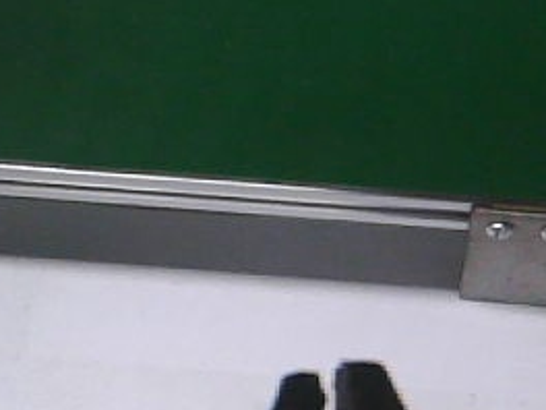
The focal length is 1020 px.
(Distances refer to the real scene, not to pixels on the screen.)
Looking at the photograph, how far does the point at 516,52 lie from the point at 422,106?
0.113 feet

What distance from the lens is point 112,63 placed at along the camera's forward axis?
1.051ft

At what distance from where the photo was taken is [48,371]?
35.3 cm

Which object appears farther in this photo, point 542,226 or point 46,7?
point 46,7

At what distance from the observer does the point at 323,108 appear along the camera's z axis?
1.006ft

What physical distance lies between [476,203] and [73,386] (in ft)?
0.497

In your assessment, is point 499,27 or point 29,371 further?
point 29,371

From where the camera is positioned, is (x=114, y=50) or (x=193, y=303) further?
(x=193, y=303)

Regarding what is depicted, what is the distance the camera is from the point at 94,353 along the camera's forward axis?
354mm

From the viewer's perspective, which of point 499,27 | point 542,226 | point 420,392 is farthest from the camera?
point 420,392

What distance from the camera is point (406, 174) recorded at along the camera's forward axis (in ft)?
0.965

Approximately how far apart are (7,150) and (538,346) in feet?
0.599

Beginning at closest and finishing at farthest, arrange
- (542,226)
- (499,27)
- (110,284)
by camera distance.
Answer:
1. (542,226)
2. (499,27)
3. (110,284)

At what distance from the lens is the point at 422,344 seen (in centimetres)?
34.4

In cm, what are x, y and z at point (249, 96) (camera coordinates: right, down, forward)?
(-0.7, -3.3, 31.1)

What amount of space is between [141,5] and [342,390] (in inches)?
9.50

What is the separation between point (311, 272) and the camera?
35.4 centimetres

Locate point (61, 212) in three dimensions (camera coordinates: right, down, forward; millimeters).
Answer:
(-67, 2, 325)

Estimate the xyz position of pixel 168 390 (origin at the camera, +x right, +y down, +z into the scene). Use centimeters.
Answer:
(-3.5, 6.2, 34.6)

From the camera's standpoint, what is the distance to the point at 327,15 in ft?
1.054

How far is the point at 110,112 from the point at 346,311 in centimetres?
10.6

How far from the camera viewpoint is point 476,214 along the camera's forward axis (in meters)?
0.291

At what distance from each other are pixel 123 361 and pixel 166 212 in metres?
0.065
